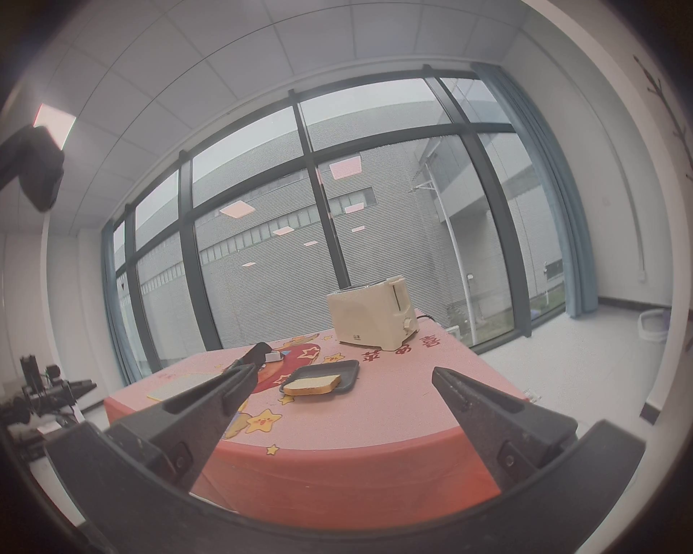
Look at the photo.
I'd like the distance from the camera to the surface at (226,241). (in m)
1.64

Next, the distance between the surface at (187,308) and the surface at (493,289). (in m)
3.05

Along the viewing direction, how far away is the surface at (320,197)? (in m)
1.40

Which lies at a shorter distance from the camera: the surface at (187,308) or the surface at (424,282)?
surface at (424,282)

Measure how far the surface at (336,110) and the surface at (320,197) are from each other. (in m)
0.99

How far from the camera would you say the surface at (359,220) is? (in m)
1.47

